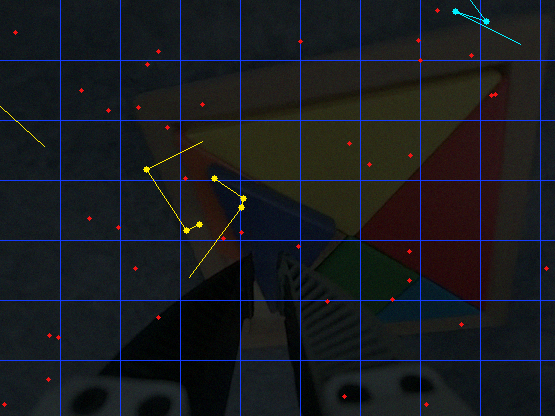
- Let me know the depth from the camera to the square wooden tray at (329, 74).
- 112 mm.
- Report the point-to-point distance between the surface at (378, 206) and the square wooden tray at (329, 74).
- My estimate is 48 mm.
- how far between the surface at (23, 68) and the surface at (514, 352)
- My estimate is 229 mm.
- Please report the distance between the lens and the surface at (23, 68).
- Looks like 124 mm.
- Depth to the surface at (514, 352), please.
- Around 183 mm.
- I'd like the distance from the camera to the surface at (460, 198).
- Around 131 mm.
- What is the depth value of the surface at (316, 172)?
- Around 128 mm.
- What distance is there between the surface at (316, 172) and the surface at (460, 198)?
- Looks like 49 mm.
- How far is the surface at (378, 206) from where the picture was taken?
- The camera is 134 mm from the surface at (378, 206).
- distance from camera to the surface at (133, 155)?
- The depth is 139 mm.
